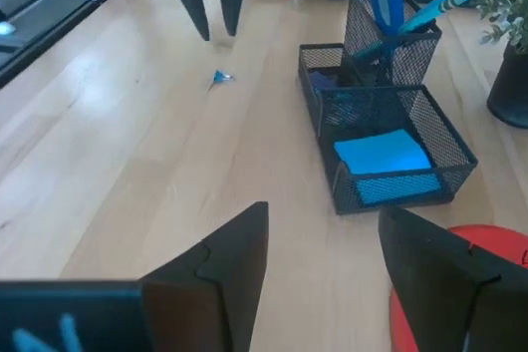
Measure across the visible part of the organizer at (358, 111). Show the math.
Real size ≈ 11.5 cm
Opposite edges: (318, 139), (438, 106)
Size in the image = √((438 − 318)² + (139 − 106)²) = 124 px
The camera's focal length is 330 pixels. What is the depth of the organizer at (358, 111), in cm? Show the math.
Distance = focal length × real size / size in the image = 330 × 11.5 / 124 = 30.6 cm
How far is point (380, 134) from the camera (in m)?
0.329
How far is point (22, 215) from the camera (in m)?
0.260
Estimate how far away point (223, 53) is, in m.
0.430
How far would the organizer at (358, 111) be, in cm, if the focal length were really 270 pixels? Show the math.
Distance = focal length × real size / size in the image = 270 × 11.5 / 124 = 25.0 cm
